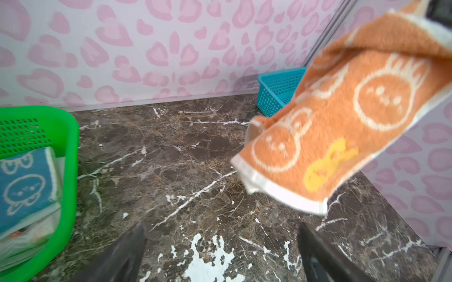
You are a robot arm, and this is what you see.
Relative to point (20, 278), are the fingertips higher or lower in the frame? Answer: In the frame, the fingertips appear higher than point (20, 278).
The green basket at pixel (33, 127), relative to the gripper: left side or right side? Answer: I'd say left.
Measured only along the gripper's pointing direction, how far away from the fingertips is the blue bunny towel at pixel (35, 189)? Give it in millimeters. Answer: 146 mm from the fingertips.
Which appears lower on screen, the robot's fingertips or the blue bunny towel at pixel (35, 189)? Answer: The robot's fingertips are lower in the image.
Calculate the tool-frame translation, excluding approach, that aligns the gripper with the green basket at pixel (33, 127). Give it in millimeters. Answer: You'd move 347 mm left and 25 mm down.
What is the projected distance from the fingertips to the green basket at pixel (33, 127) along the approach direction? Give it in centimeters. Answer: 21.9 cm more.
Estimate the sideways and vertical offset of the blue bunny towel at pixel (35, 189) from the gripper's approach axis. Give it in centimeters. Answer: Shift 30.8 cm left and 10.1 cm down.
